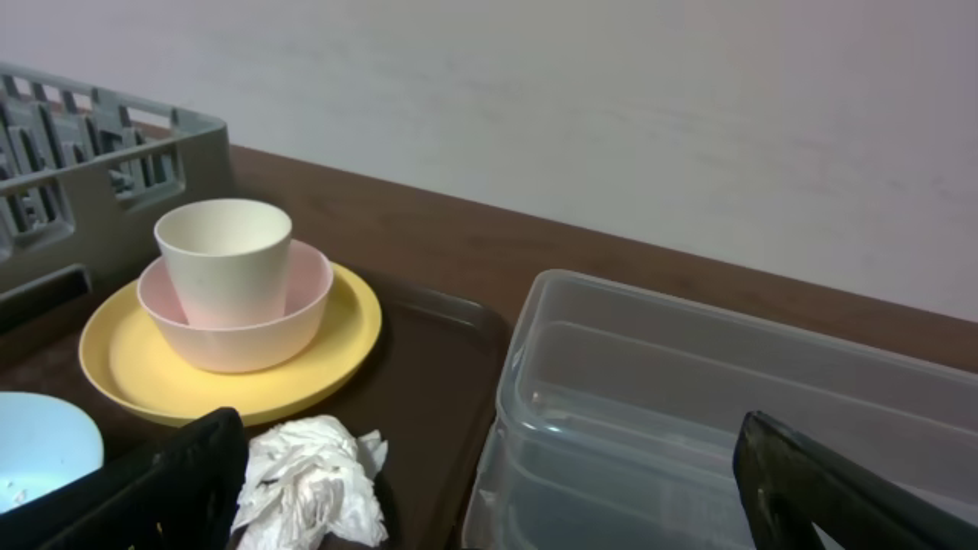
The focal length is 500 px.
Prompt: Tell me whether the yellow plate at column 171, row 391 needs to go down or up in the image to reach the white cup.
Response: up

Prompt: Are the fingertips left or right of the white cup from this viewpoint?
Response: right

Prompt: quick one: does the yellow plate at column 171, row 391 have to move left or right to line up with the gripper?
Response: right

